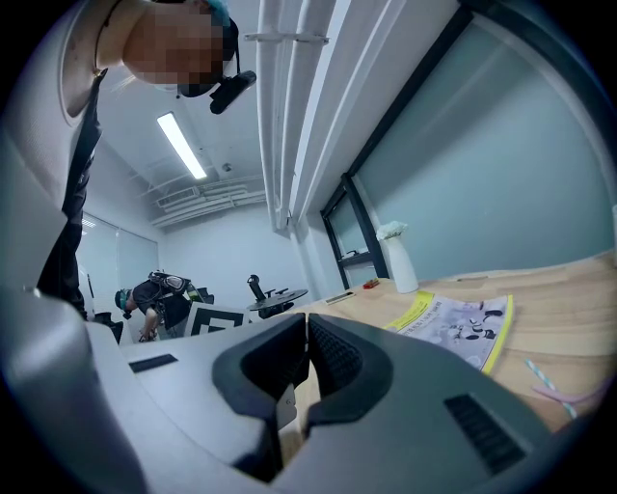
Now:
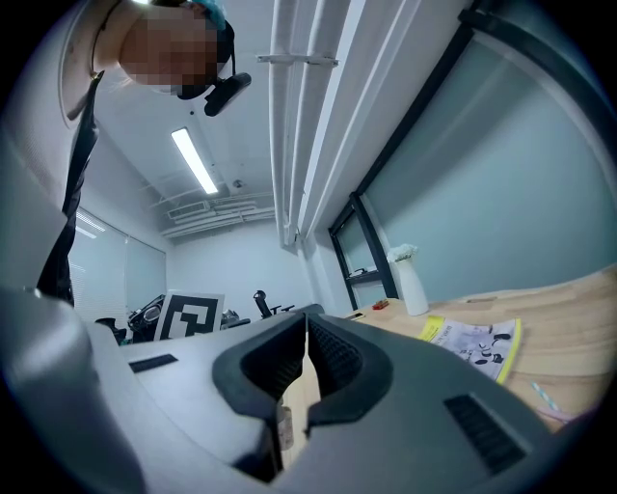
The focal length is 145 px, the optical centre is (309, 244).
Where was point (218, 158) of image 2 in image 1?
[206, 142]
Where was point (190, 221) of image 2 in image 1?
[180, 208]
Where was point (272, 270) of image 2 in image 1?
[265, 254]
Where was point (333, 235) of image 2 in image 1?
[325, 218]
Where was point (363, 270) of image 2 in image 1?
[355, 252]
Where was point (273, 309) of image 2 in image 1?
[267, 293]
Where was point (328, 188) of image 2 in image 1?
[319, 169]
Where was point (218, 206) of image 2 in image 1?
[208, 192]
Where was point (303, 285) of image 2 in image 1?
[296, 268]
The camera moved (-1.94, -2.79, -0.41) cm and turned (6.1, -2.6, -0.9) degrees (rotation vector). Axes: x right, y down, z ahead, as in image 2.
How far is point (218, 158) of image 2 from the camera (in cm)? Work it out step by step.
Match in image 1: (206, 142)
Lens distortion: too large to triangulate
Depth by eye: about 195.5 cm
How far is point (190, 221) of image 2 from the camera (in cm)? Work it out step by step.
Match in image 1: (180, 208)
Lens distortion: too large to triangulate
Depth by eye: about 248.0 cm
